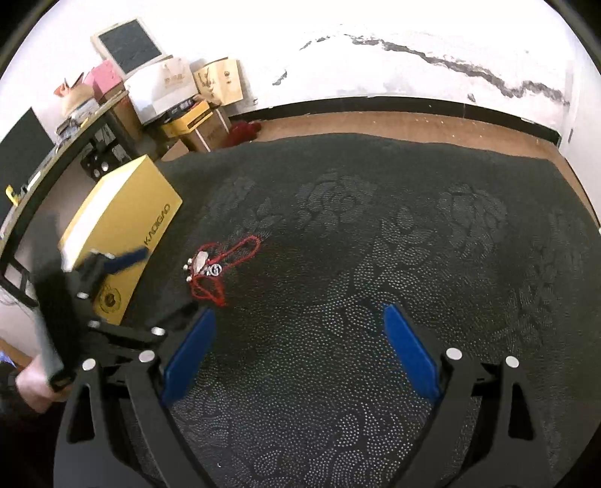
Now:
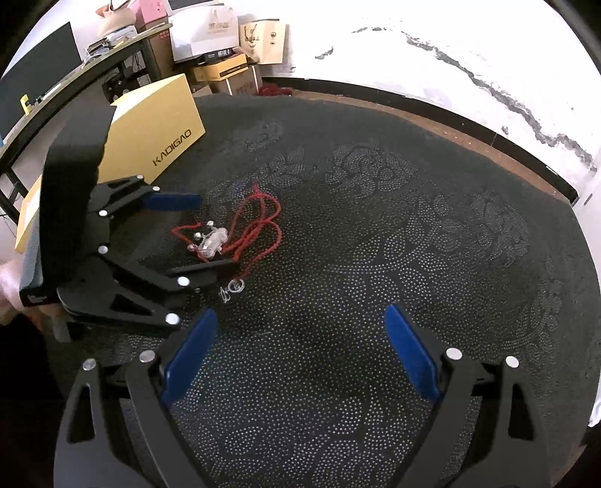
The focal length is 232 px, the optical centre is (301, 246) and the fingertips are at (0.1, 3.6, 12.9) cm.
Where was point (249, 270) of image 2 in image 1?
[243, 326]
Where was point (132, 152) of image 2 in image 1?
[123, 239]
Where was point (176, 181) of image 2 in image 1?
[168, 256]
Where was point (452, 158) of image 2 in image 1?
[414, 161]
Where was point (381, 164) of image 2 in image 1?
[342, 194]
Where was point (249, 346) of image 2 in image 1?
[256, 388]
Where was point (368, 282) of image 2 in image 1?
[344, 315]
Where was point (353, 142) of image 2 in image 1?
[314, 179]
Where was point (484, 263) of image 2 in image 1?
[458, 262]
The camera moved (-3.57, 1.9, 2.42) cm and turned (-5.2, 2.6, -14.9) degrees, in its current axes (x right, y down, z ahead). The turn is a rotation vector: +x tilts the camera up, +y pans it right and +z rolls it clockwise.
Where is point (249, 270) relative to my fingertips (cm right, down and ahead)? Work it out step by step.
Match in image 1: (243, 326)
Lens distortion: too large to triangulate
Depth ≈ 17.7 cm
Right of the camera = (x - centre x) · depth / focal length = (249 - 301) · 17.7 / 232 = -4.0 cm
Down from the camera = (y - centre y) · depth / focal length = (270 - 246) · 17.7 / 232 = 1.8 cm
From the fingertips = (right, down, depth) - fingertips = (-4.0, 1.8, 17.7) - (0.1, 3.6, 12.9) = (-4.1, -1.8, 4.8) cm
Between the fingers? no
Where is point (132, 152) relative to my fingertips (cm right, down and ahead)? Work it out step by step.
Match in image 1: (123, 239)
Lens distortion: noticeable, but triangulation still works here
With the camera's turn undone = (123, 239) rotated by (5.2, -2.6, 14.9) degrees = (114, 168)
Disparity in x = 114 - 132 = -18 px
Pixels from centre = 114 - 301 = -187 px
Depth = (focal length · move right - pixels from centre · move ahead) / disparity = (232 · (-3.57) - (-187) · 2.42) / (-18) = (-828.24 - (-452.54)) / (-18) = -375.7 / (-18) = 20.9 cm
Right of the camera ≈ -20.8 cm
Down from the camera ≈ -11.5 cm
From the fingertips = (right, down, depth) - fingertips = (-20.8, -11.5, 20.9) - (0.1, 3.6, 12.9) = (-20.9, -15.1, 8.0) cm
Between the fingers? no
